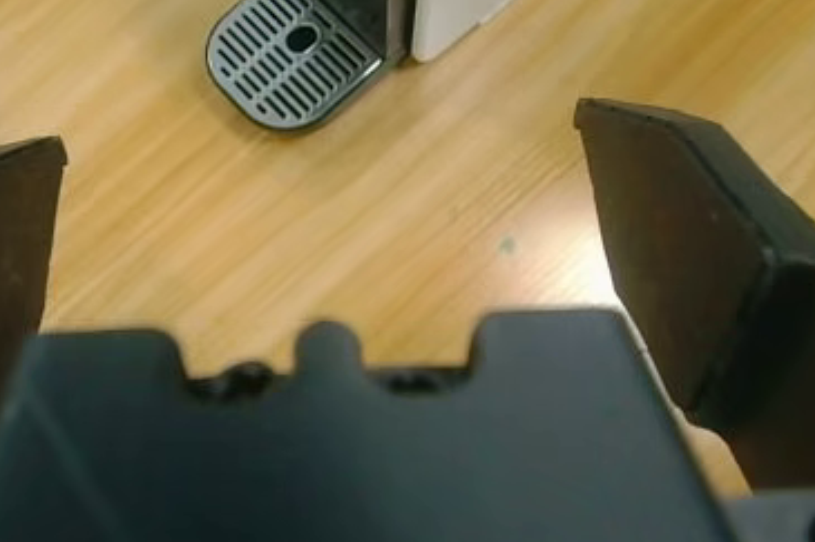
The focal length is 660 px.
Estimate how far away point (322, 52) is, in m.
0.364
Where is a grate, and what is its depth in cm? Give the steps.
Pixel: (286, 59)
Endpoints: (234, 6), (337, 109)
Span in the image = √((337 − 234)² + (109 − 6)²) = 146 px
Physical span ≈ 8.4 cm
Depth = focal length × physical span / span in the image = 660 × 8.4 / 146 = 38.0 cm
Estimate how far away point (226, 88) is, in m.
0.361
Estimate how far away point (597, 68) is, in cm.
37.5
